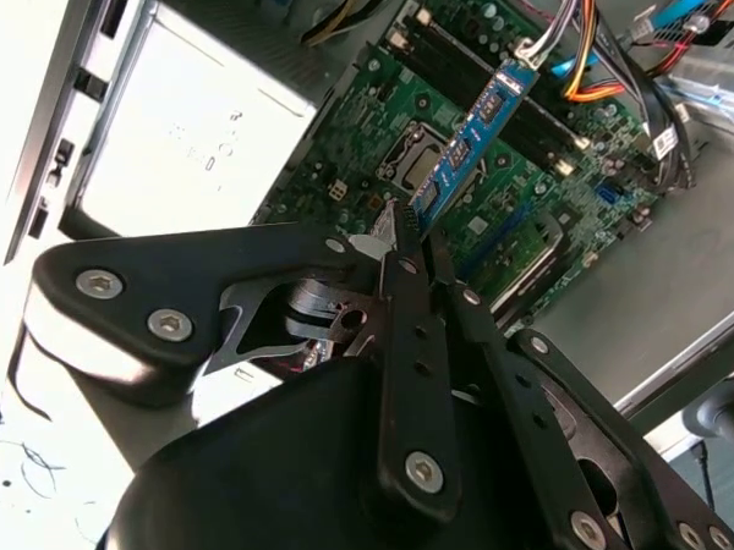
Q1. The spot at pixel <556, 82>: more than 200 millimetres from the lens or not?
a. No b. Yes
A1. b. Yes

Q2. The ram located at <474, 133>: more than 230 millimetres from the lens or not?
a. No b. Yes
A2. a. No

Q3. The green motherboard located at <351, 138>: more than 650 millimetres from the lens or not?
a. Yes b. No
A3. b. No

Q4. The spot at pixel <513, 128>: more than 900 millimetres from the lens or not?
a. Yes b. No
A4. b. No

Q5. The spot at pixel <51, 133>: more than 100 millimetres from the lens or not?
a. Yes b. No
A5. a. Yes

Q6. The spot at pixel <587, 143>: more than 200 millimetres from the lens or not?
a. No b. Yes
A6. b. Yes

